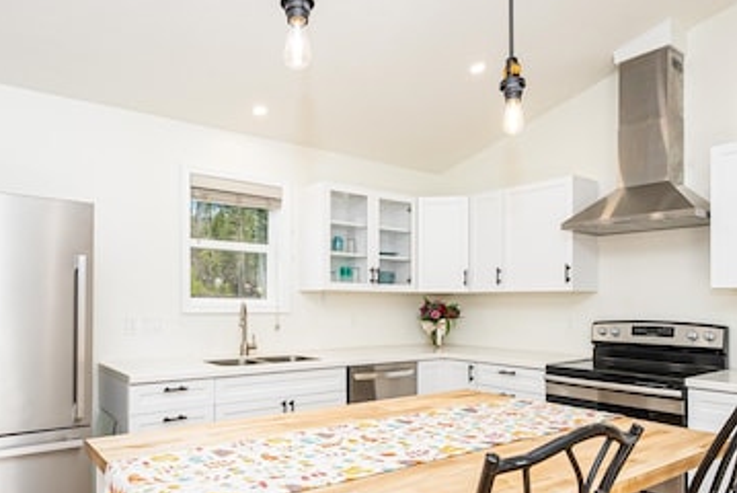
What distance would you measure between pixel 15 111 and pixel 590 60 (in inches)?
138

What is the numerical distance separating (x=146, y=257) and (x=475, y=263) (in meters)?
2.46

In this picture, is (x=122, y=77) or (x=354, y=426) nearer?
(x=354, y=426)

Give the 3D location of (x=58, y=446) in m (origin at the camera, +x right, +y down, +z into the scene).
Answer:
(-1.44, 0.93, 2.43)

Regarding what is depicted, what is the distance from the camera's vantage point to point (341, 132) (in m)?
4.24

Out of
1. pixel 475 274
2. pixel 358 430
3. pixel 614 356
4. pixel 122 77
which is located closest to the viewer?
pixel 358 430

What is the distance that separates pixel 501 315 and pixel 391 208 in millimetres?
1263

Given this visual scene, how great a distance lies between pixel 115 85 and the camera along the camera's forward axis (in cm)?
322

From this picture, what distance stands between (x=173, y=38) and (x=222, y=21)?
277 mm

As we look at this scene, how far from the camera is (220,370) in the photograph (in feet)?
9.92

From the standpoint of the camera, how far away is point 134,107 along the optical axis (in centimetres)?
347

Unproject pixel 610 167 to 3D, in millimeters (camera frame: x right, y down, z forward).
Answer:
(1639, -513, 4161)

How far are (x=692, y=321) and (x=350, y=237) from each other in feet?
7.63

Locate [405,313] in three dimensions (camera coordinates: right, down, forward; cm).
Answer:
(30, 60, 494)

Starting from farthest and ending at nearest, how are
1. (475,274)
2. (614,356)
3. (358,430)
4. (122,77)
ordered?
(475,274) → (614,356) → (122,77) → (358,430)

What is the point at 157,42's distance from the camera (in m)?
2.96

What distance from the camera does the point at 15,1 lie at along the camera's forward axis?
2492 mm

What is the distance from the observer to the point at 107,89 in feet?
10.6

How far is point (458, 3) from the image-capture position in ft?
10.5

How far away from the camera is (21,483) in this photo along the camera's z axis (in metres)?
2.32

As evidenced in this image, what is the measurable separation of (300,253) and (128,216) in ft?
4.20

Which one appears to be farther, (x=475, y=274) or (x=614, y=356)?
(x=475, y=274)
